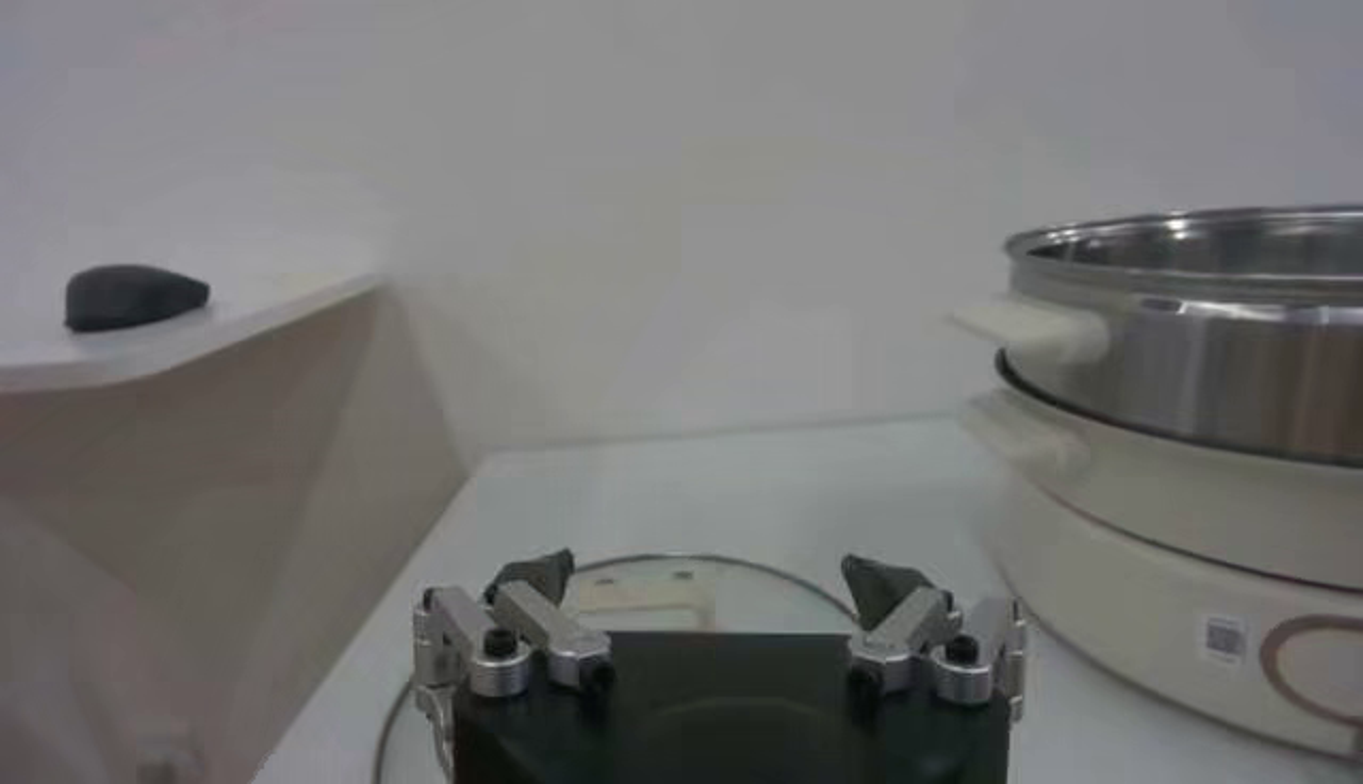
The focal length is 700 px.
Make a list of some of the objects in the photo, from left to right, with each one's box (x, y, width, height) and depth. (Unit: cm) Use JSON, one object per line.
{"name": "black computer mouse", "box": [64, 264, 147, 68], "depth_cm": 46.5}
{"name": "white electric steamer pot", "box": [954, 207, 409, 551], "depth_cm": 30.4}

